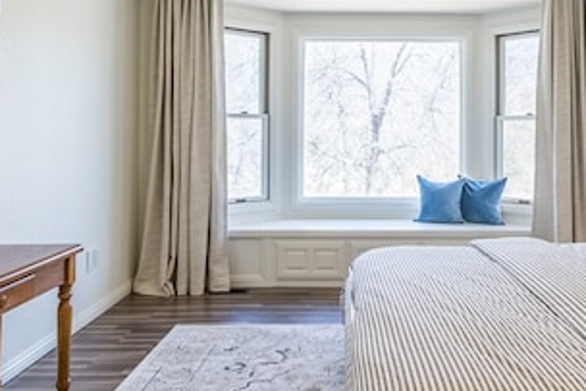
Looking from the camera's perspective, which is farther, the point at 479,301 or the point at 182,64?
the point at 182,64

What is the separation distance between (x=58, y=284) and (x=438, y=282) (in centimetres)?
166

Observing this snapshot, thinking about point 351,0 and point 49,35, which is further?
point 351,0

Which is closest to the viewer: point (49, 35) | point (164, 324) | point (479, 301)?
point (479, 301)

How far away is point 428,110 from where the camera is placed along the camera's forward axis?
5.09 m

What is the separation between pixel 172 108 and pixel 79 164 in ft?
3.01

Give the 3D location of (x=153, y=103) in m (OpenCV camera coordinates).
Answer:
(-1.06, -0.73, 4.57)

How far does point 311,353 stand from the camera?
3292mm

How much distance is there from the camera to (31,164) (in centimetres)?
326

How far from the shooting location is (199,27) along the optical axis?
14.4 feet

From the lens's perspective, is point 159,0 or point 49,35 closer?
point 49,35

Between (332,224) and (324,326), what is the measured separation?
128 cm

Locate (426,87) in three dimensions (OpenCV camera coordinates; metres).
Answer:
(1.21, -0.98, 5.07)

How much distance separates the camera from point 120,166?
443 cm

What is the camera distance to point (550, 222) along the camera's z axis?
428 centimetres

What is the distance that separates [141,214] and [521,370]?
3.72m

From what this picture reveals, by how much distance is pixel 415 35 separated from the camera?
16.2ft

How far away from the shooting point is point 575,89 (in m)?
4.07

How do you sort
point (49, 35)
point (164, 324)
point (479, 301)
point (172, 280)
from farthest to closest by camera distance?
point (172, 280)
point (164, 324)
point (49, 35)
point (479, 301)

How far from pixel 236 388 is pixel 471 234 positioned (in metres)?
2.38

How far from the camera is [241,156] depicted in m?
5.07

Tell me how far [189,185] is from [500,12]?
9.72 ft

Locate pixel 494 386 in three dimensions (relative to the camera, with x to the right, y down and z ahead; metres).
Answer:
(0.49, 0.45, 1.42)
